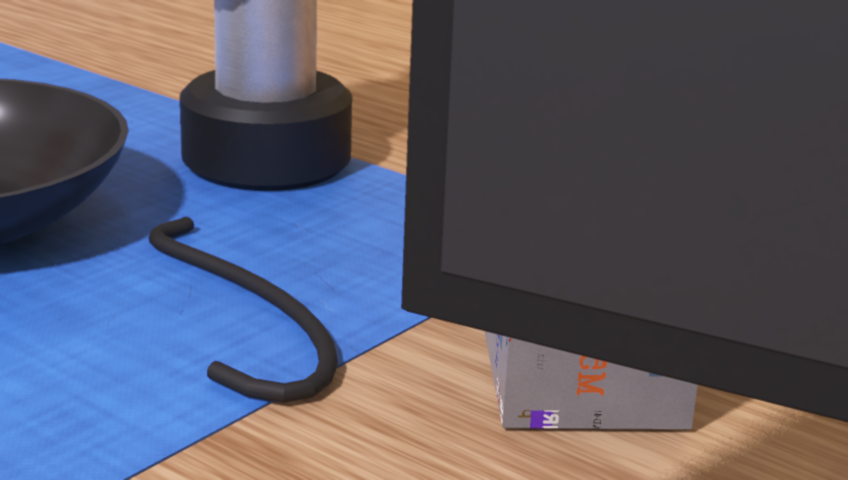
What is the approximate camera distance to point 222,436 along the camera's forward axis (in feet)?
1.391

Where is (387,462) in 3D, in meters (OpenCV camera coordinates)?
(-0.011, 0.064, 0.415)

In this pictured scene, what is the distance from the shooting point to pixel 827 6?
0.242 m

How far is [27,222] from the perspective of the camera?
0.510 m

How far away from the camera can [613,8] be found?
25.8 centimetres

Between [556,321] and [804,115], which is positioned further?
[556,321]

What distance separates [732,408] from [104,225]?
0.254 m

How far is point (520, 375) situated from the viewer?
0.424 meters

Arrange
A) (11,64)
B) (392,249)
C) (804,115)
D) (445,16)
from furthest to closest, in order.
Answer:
(11,64) → (392,249) → (445,16) → (804,115)

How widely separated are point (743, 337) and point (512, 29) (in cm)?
7.2

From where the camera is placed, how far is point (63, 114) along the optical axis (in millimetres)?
597

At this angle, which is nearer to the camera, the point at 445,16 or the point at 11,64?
the point at 445,16

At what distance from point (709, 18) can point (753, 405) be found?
0.228 metres

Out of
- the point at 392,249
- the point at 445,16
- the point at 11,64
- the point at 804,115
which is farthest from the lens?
the point at 11,64

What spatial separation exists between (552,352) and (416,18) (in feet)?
0.551

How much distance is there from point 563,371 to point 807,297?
0.168m

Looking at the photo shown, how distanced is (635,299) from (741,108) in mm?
44

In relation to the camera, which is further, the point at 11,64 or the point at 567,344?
the point at 11,64

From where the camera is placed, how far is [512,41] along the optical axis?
0.883ft

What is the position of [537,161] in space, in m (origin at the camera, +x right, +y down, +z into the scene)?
(0.022, -0.015, 0.276)

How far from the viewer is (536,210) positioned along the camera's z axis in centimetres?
28.0

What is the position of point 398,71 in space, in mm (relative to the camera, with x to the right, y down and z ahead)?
(-14, -90, 765)

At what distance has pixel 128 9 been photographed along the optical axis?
0.858 m
